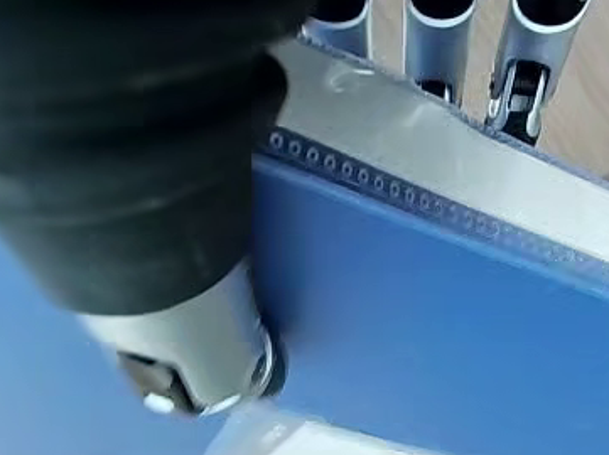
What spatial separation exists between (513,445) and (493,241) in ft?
0.32

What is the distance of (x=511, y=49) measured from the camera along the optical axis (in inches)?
4.94

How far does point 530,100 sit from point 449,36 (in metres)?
0.03

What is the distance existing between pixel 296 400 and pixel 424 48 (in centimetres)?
9.8

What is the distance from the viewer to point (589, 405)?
0.444 feet

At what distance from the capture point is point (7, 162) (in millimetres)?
54

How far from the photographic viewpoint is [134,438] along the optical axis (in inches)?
6.20

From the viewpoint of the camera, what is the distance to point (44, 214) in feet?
0.19

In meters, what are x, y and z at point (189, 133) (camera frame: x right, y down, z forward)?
(-0.011, -0.009, 0.053)

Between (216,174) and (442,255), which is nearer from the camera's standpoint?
(216,174)

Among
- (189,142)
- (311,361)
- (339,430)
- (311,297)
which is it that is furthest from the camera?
(339,430)

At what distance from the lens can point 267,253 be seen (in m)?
0.10

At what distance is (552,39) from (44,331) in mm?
131

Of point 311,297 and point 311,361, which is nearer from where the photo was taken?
point 311,297

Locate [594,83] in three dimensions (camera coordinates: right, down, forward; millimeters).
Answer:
(308, -153, 548)

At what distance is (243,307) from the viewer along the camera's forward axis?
84 millimetres

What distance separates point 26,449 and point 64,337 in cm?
6.3

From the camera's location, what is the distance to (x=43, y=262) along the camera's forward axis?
65mm

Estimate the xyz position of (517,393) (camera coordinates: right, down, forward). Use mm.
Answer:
(54, 42, 132)

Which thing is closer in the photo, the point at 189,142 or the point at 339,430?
the point at 189,142

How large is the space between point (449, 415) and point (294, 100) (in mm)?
101

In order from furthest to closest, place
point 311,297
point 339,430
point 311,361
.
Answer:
point 339,430 → point 311,361 → point 311,297

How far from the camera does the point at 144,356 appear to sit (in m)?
0.08
